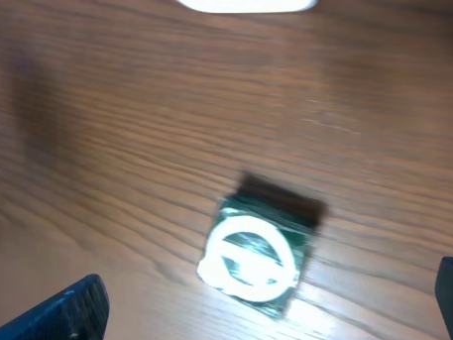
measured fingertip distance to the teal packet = 10.7 cm.
